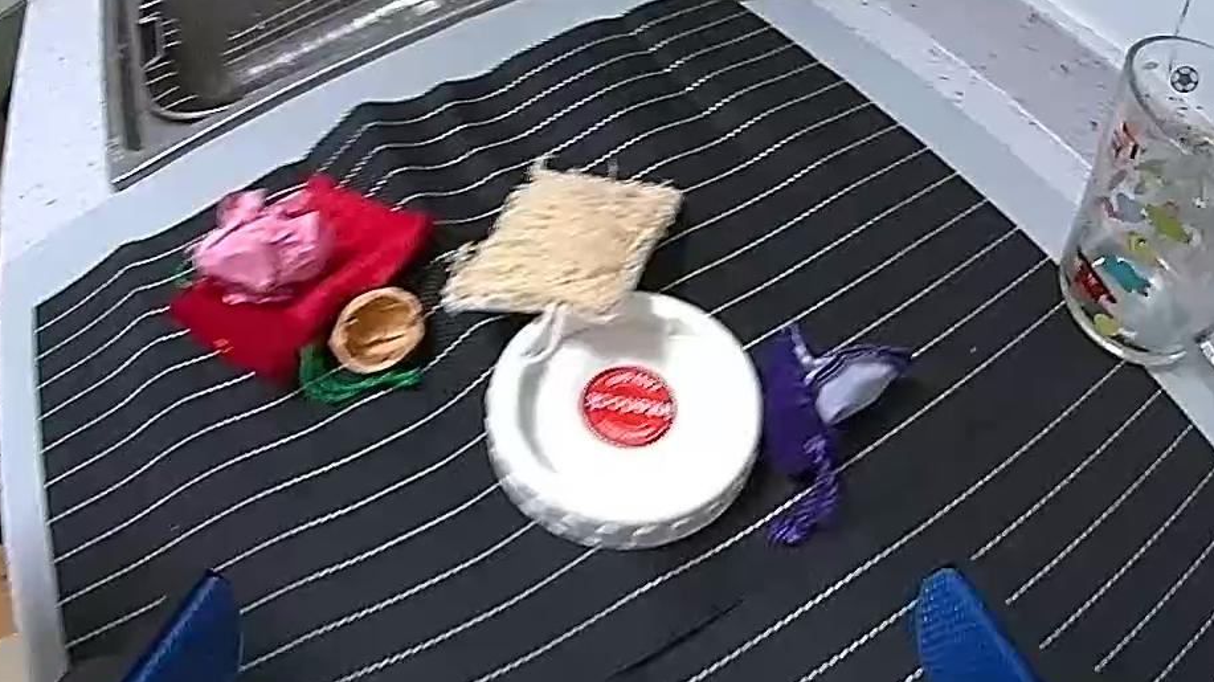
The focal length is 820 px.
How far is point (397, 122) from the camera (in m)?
0.400
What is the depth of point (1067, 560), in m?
0.241
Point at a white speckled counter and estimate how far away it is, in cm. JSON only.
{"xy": [1038, 45], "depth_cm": 33.2}
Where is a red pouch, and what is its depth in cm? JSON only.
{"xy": [310, 297], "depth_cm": 31.9}
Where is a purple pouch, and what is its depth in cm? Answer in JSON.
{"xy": [820, 403], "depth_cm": 26.0}
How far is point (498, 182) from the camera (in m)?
0.374
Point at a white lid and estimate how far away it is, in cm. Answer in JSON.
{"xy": [624, 419], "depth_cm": 28.2}
